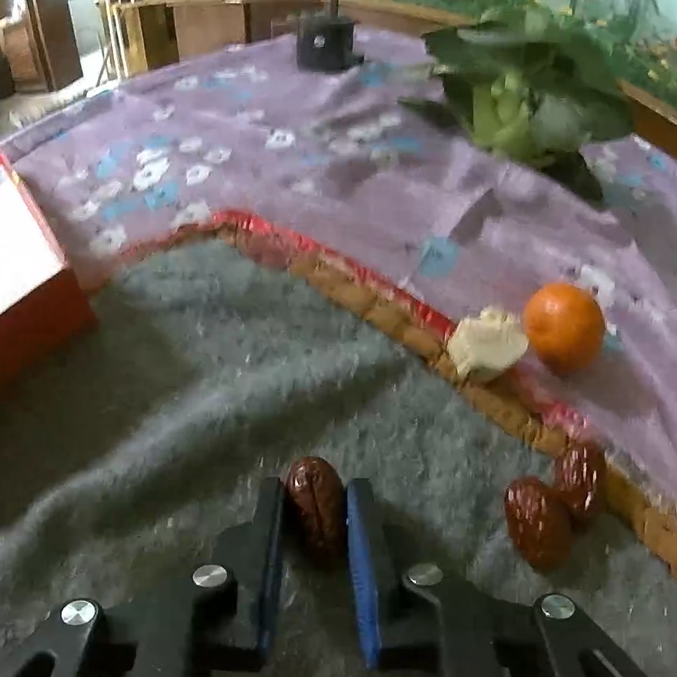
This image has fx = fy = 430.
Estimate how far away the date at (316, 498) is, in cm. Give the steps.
Physical size ≈ 3.1 cm
Edges: (304, 456), (336, 563)
Apparent size = sqrt((336 - 304)^2 + (563 - 456)^2) = 112 px
Depth = focal length * physical size / apparent size = 430 * 3.1 / 112 = 11.9 cm
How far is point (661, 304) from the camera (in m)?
0.16
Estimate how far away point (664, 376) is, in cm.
14.7
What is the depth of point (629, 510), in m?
0.11
